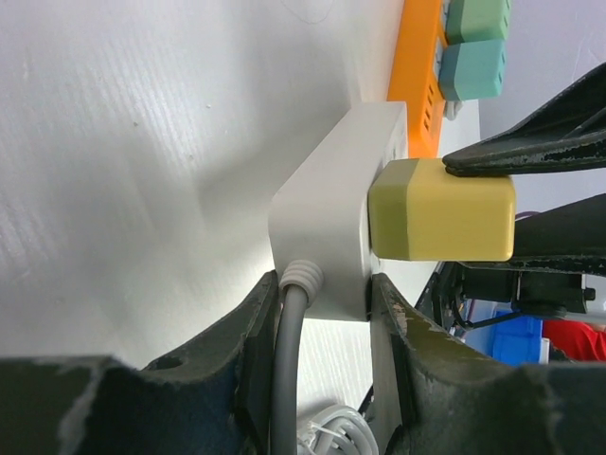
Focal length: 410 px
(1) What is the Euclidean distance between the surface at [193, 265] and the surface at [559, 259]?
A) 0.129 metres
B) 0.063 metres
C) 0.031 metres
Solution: A
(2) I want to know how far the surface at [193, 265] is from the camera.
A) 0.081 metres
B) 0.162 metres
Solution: B
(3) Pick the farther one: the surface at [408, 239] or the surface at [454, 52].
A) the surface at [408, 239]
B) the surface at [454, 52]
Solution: B
